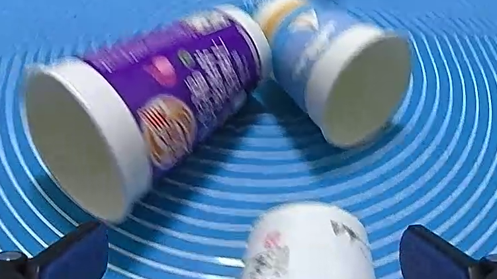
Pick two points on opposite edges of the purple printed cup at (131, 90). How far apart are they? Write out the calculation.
Real span ≈ 13.1 cm
Opposite edges: (48, 170), (219, 7)
Apparent span = √((219 - 48)² + (170 - 7)²) = 236 px
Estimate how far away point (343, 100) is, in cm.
25.5
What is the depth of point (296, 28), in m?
0.275
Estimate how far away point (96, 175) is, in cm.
21.2
